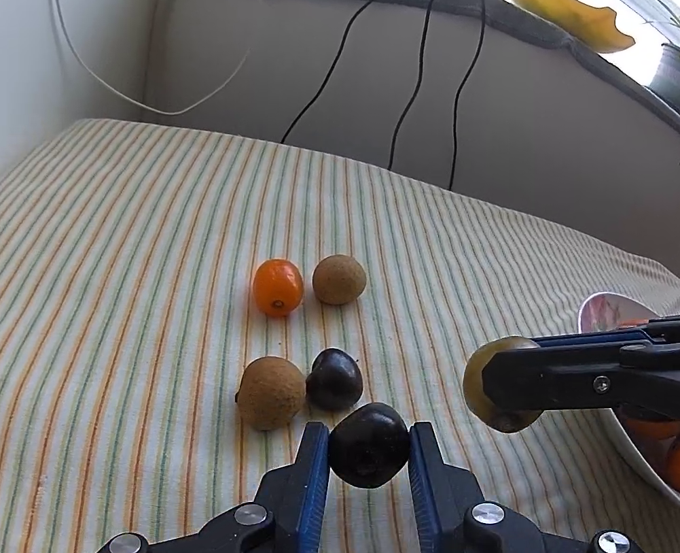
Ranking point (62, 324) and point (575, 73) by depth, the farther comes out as point (575, 73).
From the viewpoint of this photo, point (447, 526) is 6.9 centimetres away.
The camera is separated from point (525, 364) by 10.2 centimetres.
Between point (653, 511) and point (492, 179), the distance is 45.2 centimetres.
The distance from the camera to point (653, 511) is 14.9 centimetres.
